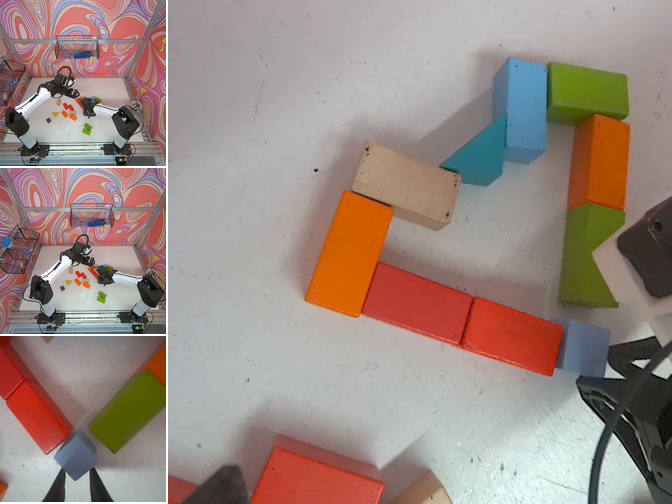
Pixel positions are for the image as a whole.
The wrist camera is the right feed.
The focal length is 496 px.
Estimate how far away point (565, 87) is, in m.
0.331
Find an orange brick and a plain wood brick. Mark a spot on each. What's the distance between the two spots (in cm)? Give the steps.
Orange brick: at (350, 254), depth: about 26.7 cm
Plain wood brick: at (407, 185), depth: about 28.5 cm
Difference across the image: about 4.5 cm
Depth difference = 28.5 - 26.7 = 1.8 cm
Total distance = sqrt(difference across the image^2 + depth difference^2) = sqrt(4.5^2 + 1.8^2) = 4.8 cm
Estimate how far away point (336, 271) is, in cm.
26.3
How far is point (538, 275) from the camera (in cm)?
33.3
